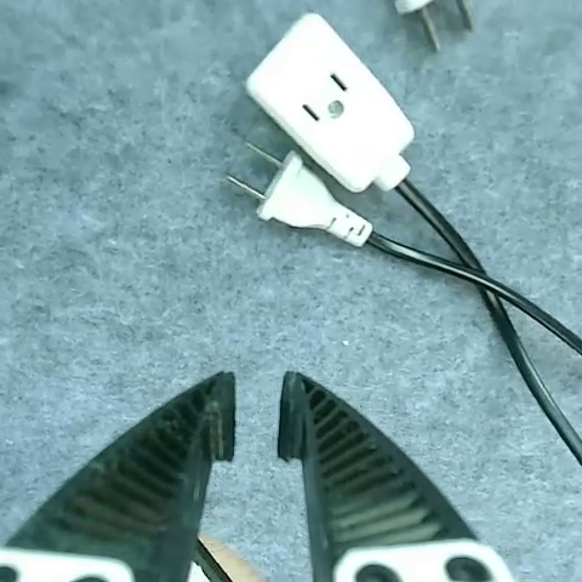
the white two-prong plug seen at (296,199) distance from viewpoint: 182 mm
distance from the white rectangular outlet socket seen at (313,85) to the white two-prong plug seen at (296,199): 36 mm
width (the white rectangular outlet socket): 30 mm
the white rectangular outlet socket major axis length: 55 mm
